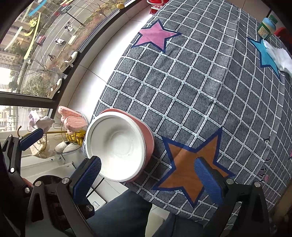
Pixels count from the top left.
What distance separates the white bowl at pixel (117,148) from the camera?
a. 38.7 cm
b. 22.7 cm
b

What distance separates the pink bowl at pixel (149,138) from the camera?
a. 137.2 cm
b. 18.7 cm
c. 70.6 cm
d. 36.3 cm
b

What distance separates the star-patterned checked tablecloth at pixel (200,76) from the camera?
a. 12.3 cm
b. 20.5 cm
b

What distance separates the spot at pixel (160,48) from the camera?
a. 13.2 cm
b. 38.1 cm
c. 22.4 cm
c

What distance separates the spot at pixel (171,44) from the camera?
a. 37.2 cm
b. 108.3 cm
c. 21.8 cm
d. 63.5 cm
c

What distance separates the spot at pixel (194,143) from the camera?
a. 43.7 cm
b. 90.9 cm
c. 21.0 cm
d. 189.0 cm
c

